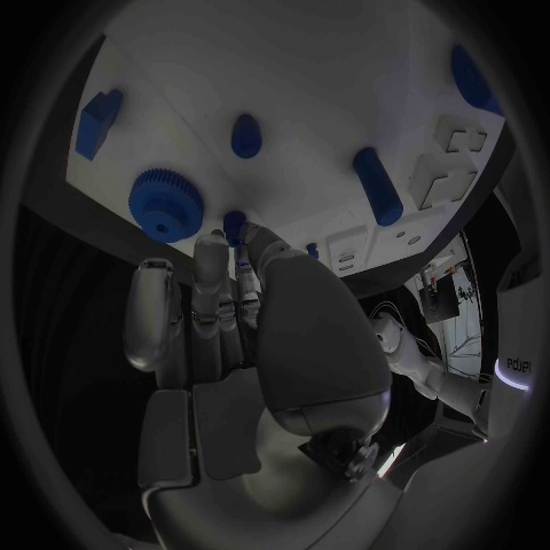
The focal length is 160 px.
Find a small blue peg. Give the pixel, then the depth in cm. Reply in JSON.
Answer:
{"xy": [235, 224], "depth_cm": 13.0}

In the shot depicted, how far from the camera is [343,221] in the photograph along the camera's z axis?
155 millimetres

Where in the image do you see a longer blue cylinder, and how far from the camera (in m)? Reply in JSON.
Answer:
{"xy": [376, 185], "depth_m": 0.067}

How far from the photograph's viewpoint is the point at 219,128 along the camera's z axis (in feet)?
0.202

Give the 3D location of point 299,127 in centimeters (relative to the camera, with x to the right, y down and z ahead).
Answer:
(1.5, -6.1, 6.6)

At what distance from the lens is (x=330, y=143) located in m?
0.073

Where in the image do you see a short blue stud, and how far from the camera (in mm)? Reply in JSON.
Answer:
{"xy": [246, 136], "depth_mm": 56}

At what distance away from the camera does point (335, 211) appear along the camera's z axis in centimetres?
14.0

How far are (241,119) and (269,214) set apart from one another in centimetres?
7.3

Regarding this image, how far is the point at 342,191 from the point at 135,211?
16.0 cm

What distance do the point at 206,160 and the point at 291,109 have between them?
5.8 centimetres

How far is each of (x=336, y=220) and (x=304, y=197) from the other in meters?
0.061

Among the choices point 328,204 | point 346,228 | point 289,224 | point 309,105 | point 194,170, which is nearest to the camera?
point 309,105

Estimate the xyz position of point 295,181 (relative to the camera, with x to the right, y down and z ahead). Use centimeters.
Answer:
(1.6, -5.0, 9.6)

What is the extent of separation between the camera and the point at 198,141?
71mm

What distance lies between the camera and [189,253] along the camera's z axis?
17.5 cm

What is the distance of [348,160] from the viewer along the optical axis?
3.25 inches

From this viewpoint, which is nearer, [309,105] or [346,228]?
[309,105]

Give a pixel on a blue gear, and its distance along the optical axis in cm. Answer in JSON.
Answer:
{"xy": [165, 205], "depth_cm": 8.9}

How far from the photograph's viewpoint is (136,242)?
139 mm

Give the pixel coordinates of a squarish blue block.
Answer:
[100,122]

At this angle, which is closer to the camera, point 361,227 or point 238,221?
point 238,221
